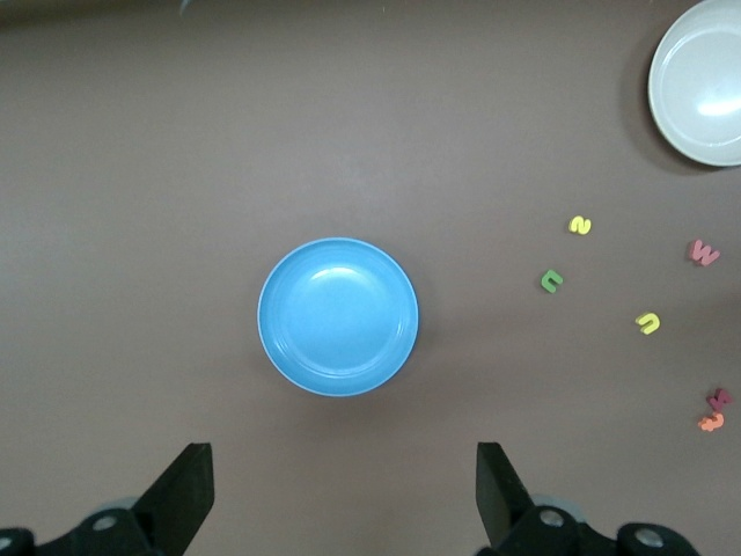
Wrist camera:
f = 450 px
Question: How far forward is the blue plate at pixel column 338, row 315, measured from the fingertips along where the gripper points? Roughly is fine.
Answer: Roughly 0.41 metres

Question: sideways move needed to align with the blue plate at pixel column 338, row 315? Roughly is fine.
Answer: Left by 0.04 metres

